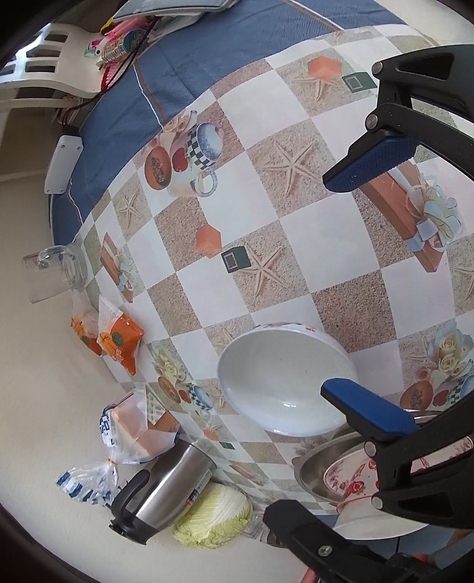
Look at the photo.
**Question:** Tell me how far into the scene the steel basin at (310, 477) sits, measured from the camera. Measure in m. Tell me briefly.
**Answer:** Around 0.200 m.

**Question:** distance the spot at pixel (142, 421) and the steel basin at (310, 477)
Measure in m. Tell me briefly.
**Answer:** 0.266 m or so.

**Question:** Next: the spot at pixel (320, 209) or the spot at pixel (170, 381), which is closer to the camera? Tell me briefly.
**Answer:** the spot at pixel (320, 209)

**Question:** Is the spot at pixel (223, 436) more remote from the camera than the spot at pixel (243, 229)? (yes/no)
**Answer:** Yes.

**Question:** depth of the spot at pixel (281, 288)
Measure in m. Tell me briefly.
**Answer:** About 0.193 m.

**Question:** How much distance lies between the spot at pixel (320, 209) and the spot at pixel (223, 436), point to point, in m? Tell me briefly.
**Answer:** ~0.346 m

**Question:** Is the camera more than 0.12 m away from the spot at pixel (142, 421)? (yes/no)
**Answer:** Yes.

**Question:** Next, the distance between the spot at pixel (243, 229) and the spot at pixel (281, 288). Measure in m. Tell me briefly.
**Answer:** About 0.061 m, straight-line.

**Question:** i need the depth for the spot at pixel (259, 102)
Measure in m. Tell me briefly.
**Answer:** It's roughly 0.145 m from the lens.

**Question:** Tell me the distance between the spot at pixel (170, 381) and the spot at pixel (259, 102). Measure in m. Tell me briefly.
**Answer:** Approximately 0.366 m.

